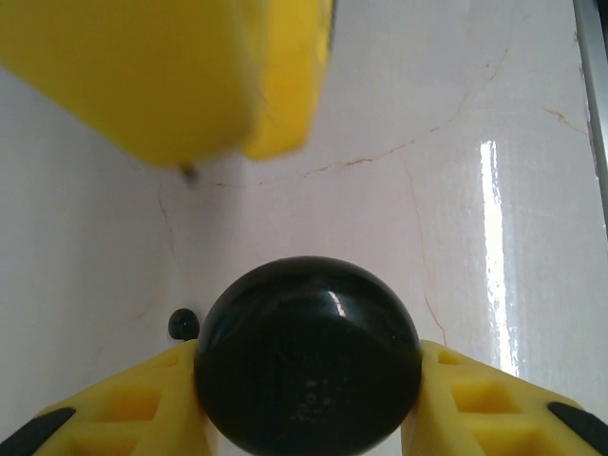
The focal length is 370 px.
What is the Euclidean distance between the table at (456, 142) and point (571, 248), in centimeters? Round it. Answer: 7cm.
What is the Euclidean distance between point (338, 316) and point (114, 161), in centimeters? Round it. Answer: 20cm.
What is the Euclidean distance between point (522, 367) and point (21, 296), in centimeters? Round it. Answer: 26cm.
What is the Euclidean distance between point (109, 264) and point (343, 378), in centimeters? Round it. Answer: 18cm.
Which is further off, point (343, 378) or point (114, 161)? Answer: Point (114, 161).
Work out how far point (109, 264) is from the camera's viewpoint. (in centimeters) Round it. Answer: 20cm.
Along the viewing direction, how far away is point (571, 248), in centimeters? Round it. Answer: 18cm.
